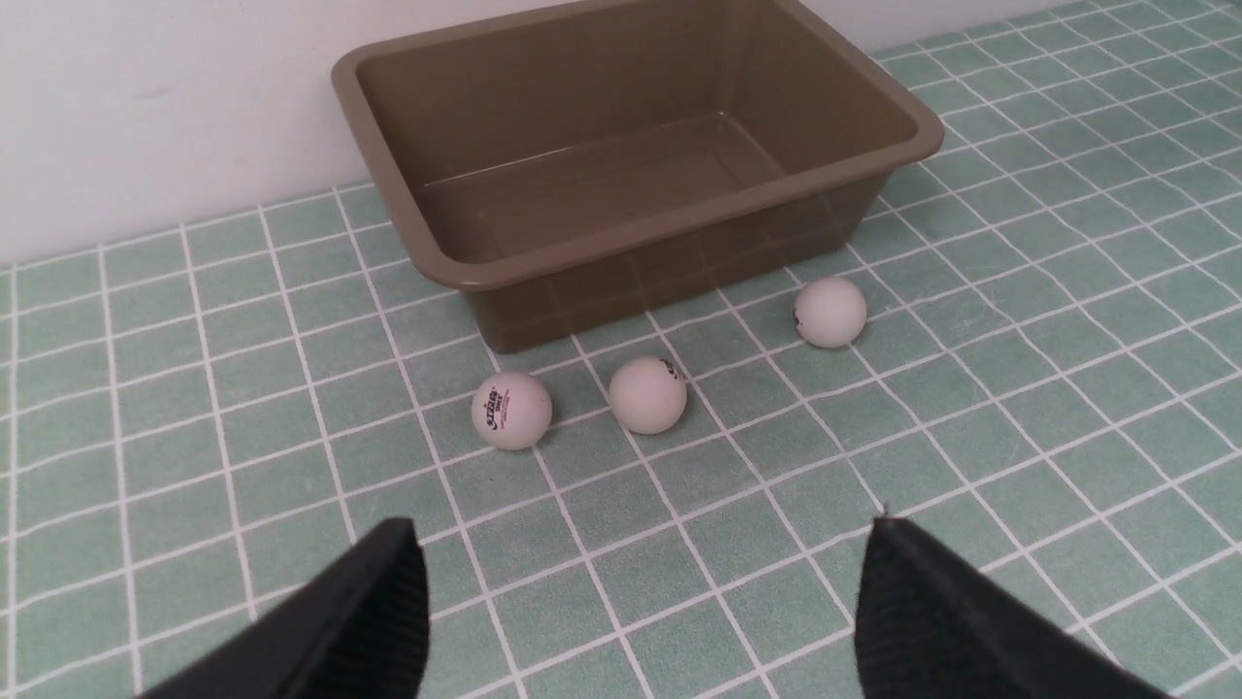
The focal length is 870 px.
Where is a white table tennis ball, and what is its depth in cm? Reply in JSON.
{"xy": [648, 384], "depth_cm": 43.0}
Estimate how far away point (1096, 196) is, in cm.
61.0
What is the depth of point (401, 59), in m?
0.531
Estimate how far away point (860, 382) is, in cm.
48.3
